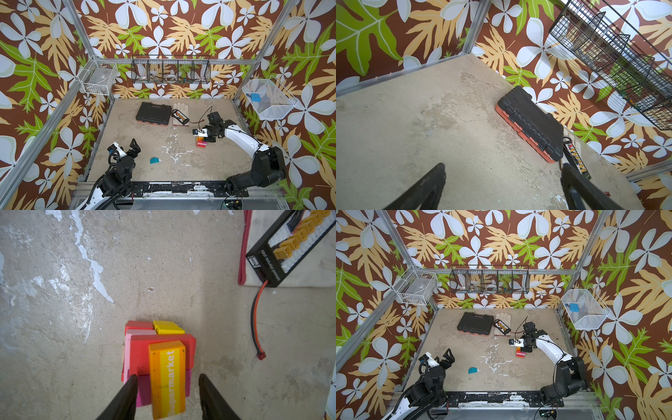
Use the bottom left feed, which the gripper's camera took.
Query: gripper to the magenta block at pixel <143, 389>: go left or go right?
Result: Left
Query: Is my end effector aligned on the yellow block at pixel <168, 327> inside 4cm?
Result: Yes
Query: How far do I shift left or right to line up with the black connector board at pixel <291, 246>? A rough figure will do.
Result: 18cm right
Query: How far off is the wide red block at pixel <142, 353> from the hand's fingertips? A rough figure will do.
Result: 3cm
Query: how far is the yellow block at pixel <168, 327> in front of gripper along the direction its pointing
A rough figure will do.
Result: 5cm
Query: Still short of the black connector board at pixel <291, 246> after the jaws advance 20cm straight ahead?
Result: No
